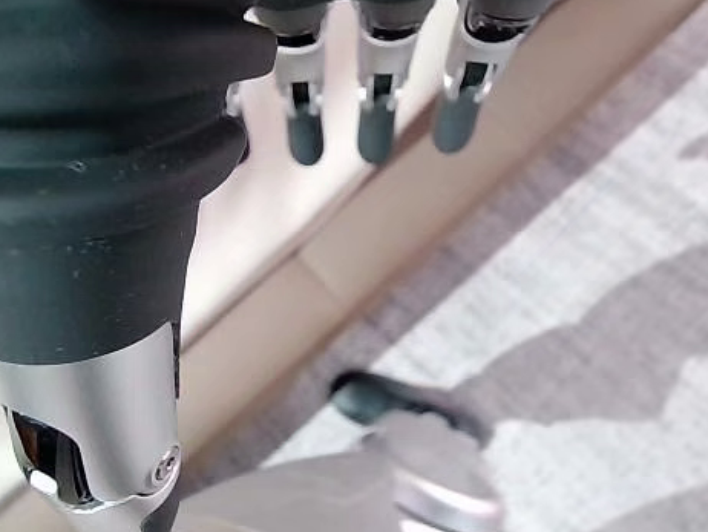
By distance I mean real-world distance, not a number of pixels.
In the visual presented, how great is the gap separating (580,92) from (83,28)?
517 millimetres

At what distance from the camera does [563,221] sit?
0.66m

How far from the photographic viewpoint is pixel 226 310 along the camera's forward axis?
0.44m

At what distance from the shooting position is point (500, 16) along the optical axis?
133mm

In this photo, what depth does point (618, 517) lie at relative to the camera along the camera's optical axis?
1.854 feet

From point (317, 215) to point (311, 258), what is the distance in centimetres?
4.0

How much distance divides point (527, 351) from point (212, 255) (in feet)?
1.36

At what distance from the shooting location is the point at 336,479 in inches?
9.06

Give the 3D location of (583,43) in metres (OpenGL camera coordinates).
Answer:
(0.212, 0.207, -0.486)

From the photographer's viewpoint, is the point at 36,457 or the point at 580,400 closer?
the point at 36,457

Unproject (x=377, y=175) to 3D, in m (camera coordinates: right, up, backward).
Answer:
(0.021, 0.084, -0.459)

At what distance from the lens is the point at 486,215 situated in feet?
2.21

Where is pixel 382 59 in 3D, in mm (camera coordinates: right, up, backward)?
(9, 67, -161)

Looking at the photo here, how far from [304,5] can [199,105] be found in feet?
0.20

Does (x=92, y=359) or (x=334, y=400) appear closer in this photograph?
(x=92, y=359)

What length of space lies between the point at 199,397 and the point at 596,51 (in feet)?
1.61

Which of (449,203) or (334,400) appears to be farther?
(334,400)

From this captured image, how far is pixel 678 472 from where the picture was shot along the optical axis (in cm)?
56.9

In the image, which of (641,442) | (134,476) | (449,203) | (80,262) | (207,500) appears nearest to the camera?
(80,262)

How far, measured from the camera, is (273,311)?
44.5cm

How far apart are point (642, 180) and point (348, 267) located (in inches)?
17.08

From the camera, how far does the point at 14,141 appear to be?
0.04m

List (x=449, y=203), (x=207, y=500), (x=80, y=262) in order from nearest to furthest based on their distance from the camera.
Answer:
(x=80, y=262) < (x=207, y=500) < (x=449, y=203)
